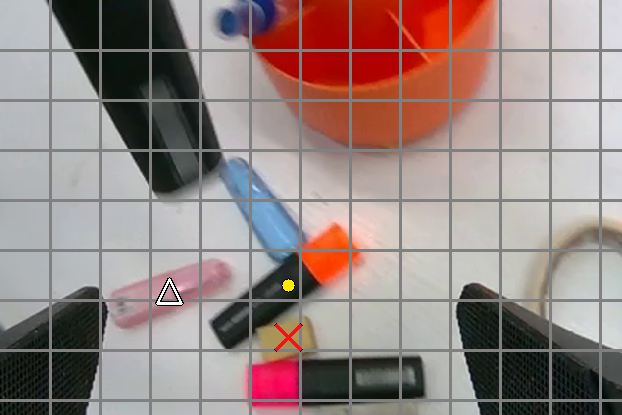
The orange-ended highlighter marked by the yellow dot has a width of 2.6cm.
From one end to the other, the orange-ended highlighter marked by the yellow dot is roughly 10.5cm.
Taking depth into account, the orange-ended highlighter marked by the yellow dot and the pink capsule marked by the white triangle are 8.4cm apart.
